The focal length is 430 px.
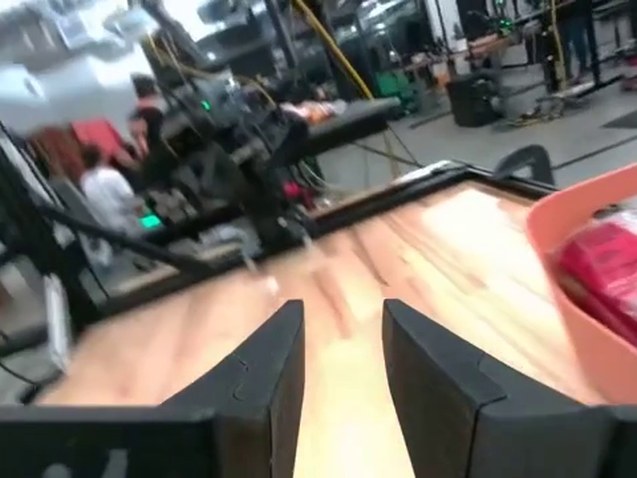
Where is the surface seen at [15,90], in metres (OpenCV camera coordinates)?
(-2.746, -1.340, 3.804)

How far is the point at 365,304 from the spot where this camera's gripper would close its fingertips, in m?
0.39

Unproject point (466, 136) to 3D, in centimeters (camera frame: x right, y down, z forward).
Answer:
(145.2, -101.1, 426.9)

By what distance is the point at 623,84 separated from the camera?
3.78 meters

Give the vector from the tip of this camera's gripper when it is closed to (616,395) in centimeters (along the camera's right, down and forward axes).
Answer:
(17.6, 7.7, 15.9)

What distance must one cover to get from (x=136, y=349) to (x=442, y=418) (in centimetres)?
59.4

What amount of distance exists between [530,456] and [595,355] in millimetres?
263

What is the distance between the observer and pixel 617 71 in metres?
3.76

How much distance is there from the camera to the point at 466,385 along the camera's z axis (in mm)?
64

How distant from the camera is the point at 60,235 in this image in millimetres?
700

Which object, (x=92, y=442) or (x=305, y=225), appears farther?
(x=305, y=225)

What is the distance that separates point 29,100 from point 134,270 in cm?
404.0

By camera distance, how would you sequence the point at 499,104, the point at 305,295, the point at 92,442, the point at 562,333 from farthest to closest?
the point at 499,104 > the point at 305,295 > the point at 562,333 > the point at 92,442

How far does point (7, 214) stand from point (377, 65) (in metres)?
4.53

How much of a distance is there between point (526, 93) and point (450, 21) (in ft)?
3.44

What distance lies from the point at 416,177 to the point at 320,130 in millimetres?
289

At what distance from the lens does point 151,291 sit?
2.453 ft

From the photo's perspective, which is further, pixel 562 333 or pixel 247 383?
pixel 562 333

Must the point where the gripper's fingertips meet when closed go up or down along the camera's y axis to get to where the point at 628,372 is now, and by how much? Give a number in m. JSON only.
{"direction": "down", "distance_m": 0.052}

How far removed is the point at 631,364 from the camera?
0.738 feet

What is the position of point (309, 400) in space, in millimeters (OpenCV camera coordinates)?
(-8, 141, 376)

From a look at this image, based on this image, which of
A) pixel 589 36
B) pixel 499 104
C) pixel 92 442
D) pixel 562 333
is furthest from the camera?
pixel 499 104

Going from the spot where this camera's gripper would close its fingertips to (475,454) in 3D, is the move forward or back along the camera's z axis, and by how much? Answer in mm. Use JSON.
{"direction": "back", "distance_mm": 49}

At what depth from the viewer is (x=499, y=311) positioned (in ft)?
1.33

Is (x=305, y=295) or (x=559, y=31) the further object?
(x=559, y=31)

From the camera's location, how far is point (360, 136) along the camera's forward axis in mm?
1044

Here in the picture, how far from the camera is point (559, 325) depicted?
0.36 m
